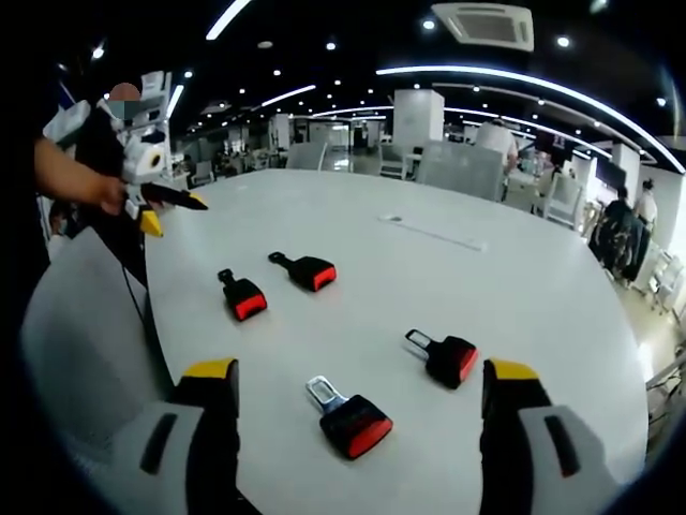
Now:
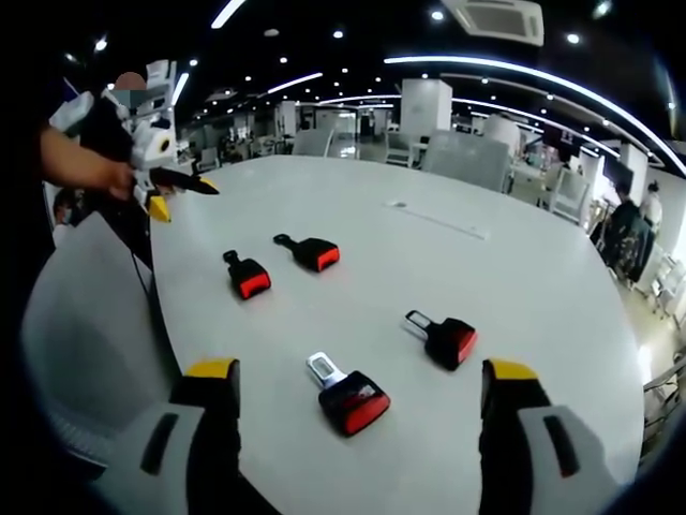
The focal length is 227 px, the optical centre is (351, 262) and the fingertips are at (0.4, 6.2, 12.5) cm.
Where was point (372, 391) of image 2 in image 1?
[374, 414]
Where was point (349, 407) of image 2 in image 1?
[351, 431]
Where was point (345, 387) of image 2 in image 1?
[347, 411]
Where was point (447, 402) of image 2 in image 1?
[448, 420]
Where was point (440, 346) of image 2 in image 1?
[440, 364]
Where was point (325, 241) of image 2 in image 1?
[321, 260]
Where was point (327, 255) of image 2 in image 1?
[323, 275]
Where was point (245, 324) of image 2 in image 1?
[242, 346]
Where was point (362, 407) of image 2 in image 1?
[365, 431]
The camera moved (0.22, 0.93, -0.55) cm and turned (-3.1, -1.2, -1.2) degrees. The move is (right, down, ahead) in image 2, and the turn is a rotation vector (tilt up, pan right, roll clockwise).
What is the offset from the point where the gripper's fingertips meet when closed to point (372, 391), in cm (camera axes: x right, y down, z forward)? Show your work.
In image 1: (374, 414)
Lens distortion: too large to triangulate
Estimated depth ≈ 16.7 cm
Right of the camera ≈ 1.7 cm
Down from the camera ≈ 10.7 cm
From the fingertips = (right, down, depth) - fingertips = (1.7, 10.7, 16.7) - (0.4, 6.2, 12.5) = (1.3, 4.5, 4.2) cm
Between the fingers? no
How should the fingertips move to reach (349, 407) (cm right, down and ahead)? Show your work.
In image 1: (351, 431)
Lens distortion: too large to triangulate
Estimated depth ≈ 15.5 cm
Right of the camera ≈ -0.2 cm
Down from the camera ≈ 11.6 cm
From the fingertips = (right, down, depth) - fingertips = (-0.2, 11.6, 15.5) - (0.4, 6.2, 12.5) = (-0.6, 5.4, 3.0) cm
Between the fingers? no
